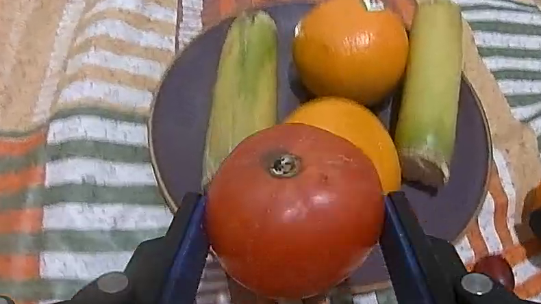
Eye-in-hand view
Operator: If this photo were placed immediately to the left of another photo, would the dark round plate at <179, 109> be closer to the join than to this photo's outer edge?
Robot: no
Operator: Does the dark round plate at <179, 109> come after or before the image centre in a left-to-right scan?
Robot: before
